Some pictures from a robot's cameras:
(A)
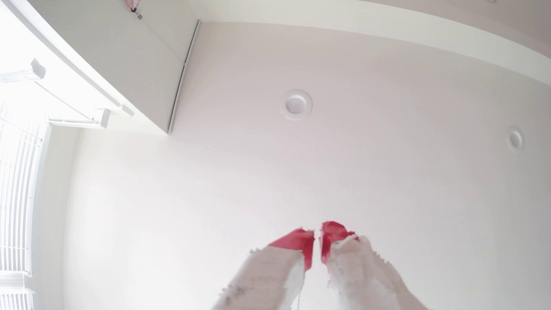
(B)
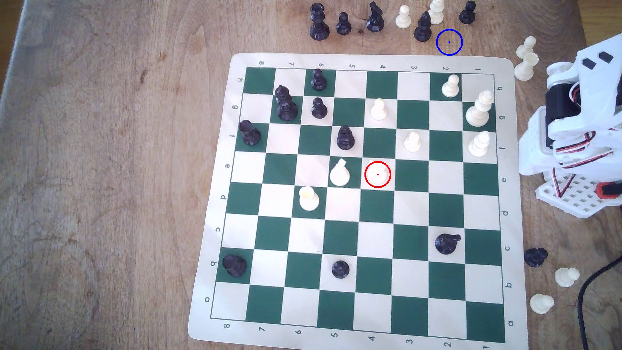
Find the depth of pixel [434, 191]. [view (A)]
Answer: 4.2 feet.
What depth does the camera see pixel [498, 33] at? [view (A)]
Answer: Depth: 4.2 feet.
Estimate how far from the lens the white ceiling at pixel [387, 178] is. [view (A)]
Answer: Around 4.3 feet.
